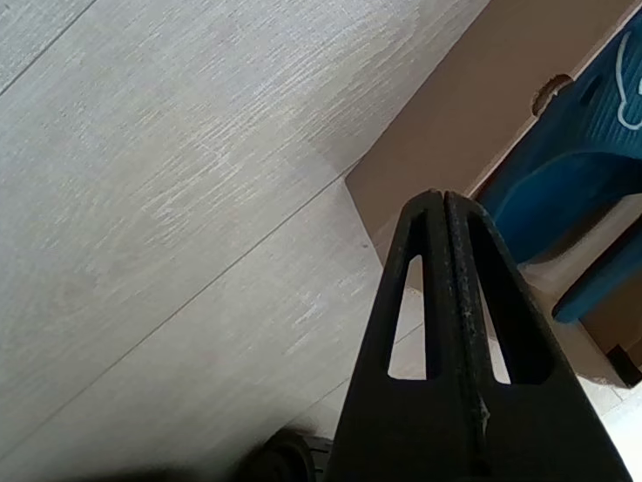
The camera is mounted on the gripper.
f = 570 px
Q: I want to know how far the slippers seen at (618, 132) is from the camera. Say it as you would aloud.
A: thirty-seven centimetres
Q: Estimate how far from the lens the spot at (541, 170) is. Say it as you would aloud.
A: forty-two centimetres
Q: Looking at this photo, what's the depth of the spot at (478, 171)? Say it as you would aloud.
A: thirty-two centimetres
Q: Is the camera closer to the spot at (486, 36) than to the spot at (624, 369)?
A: yes
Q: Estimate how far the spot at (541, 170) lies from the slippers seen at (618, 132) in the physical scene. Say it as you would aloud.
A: seven centimetres
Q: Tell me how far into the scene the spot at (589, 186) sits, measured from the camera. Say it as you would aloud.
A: forty-four centimetres
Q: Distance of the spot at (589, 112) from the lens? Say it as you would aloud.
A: thirty-eight centimetres
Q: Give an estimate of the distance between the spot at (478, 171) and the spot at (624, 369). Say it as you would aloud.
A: twenty-nine centimetres
